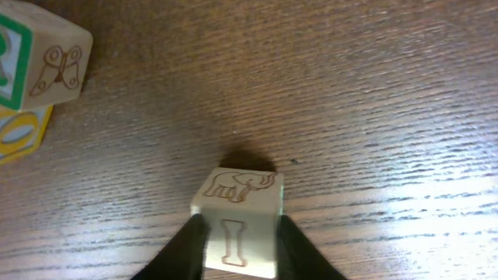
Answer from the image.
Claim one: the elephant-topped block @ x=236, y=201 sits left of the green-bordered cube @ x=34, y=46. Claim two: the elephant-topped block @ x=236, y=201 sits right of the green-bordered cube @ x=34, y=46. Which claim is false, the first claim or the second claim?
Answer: the first claim
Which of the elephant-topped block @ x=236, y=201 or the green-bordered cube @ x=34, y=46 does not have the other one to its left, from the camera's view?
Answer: the green-bordered cube
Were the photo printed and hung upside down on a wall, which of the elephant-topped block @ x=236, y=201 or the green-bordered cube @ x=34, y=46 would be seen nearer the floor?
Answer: the green-bordered cube
